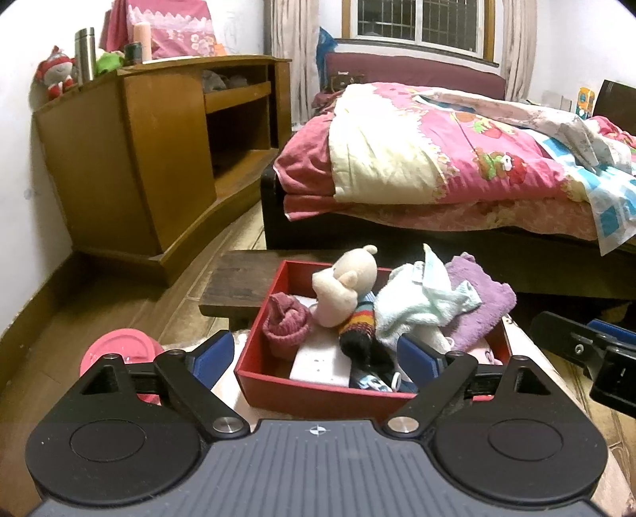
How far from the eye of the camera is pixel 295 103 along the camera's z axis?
2.390 metres

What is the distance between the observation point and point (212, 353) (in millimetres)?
112

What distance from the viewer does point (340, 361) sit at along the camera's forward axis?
292 millimetres

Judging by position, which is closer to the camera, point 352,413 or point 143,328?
point 352,413

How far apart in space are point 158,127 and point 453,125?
0.677 metres

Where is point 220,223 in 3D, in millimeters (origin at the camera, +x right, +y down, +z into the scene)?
(-354, -164, 1041)

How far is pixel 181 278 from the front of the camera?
0.861 meters

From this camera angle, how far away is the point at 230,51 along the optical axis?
5.510ft

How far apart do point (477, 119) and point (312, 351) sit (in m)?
0.525

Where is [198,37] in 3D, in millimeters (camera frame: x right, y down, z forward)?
(-597, -1160, 1070)

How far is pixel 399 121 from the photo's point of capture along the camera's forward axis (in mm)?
499

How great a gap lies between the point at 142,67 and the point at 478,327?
798mm

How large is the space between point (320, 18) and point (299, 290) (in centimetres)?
292.1

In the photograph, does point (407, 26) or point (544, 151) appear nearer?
point (544, 151)

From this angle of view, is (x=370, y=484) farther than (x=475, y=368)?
No

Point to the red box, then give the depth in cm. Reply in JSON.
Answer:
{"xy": [278, 388], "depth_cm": 25.8}

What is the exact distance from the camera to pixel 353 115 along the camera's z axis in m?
0.565

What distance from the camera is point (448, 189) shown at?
1.431ft
